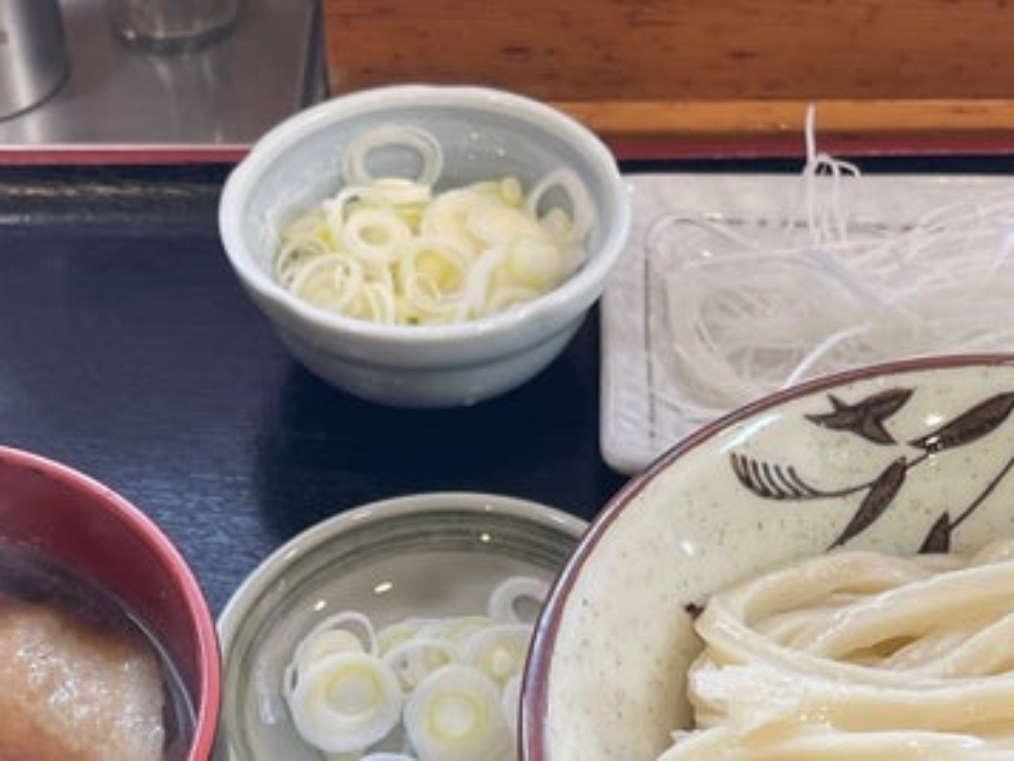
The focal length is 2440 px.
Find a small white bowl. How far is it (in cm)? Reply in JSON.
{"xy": [470, 157], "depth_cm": 59.9}
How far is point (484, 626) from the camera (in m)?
0.522
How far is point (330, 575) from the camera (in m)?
0.533
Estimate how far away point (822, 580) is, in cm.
48.9
